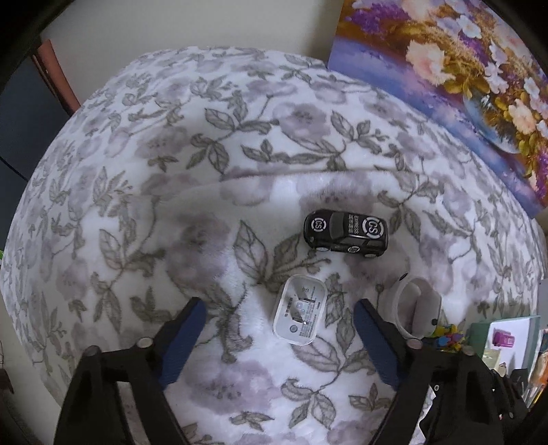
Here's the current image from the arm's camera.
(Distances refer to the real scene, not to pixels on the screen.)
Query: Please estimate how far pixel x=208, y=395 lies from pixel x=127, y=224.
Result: 0.173m.
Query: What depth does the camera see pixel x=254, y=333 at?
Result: 0.150m.
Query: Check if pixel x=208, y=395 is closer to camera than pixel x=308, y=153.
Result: Yes.
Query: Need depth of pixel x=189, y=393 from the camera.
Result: 0.131m.
